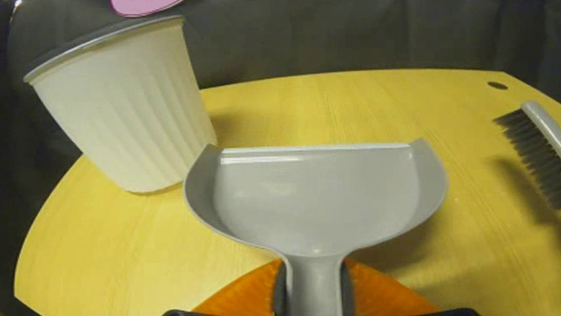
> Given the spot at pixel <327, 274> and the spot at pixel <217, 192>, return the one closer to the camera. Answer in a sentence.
That would be the spot at pixel <327, 274>.
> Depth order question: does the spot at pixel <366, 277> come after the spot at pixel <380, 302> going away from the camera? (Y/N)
Y
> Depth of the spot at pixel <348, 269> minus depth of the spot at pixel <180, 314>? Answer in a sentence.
That's about 4.2 centimetres.
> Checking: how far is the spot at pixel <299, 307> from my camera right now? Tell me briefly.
About 10.2 centimetres.
